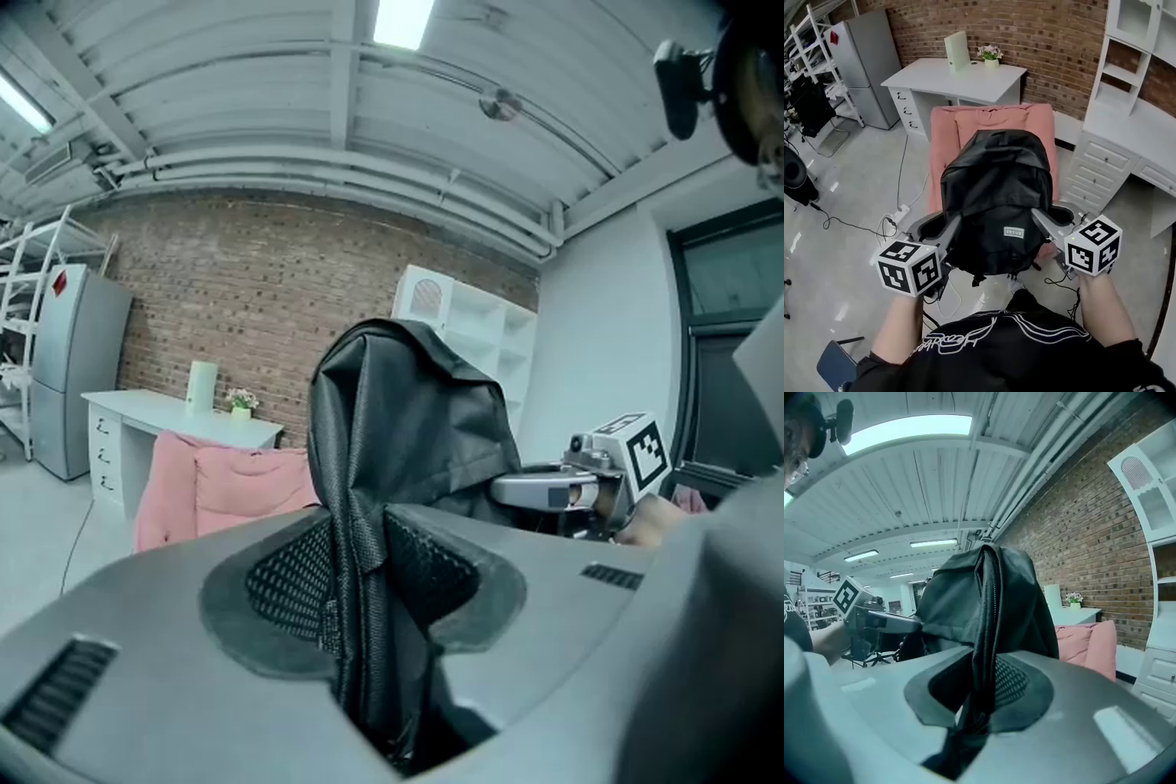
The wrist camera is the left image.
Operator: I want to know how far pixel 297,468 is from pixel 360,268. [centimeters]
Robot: Straight line: 141 cm.
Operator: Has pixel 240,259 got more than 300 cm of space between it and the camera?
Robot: no
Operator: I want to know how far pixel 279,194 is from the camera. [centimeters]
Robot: About 134 cm from the camera.
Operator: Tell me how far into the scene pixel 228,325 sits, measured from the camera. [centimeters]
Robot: 135 cm.
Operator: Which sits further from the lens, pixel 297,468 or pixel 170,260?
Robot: My answer is pixel 170,260.
